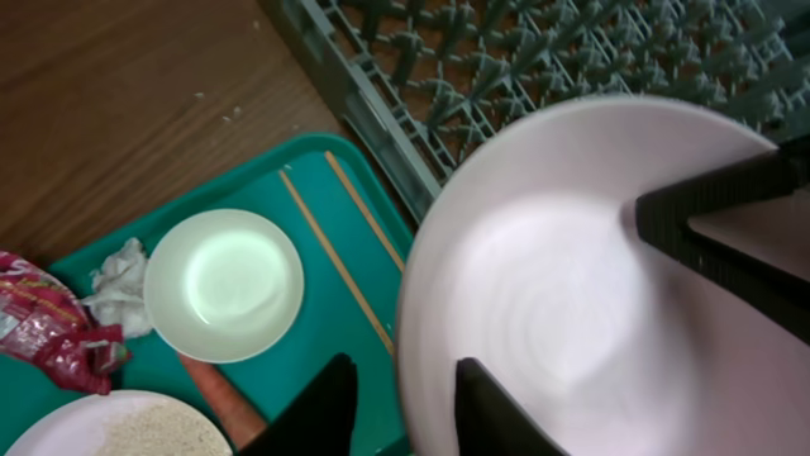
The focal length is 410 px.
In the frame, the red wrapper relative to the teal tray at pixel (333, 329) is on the left.
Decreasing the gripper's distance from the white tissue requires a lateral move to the left.
